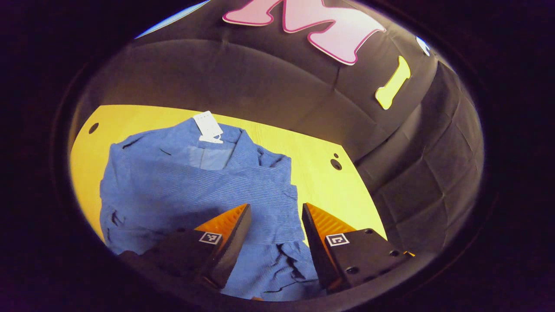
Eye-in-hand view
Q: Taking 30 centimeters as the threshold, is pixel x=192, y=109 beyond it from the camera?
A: Yes.
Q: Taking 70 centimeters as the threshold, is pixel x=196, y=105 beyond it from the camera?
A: No.
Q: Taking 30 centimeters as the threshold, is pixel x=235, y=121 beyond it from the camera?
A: Yes.
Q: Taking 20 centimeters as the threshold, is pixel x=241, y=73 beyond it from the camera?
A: Yes.
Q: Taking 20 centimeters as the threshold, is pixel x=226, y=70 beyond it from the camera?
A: Yes.
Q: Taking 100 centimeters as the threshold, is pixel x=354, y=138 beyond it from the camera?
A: No.
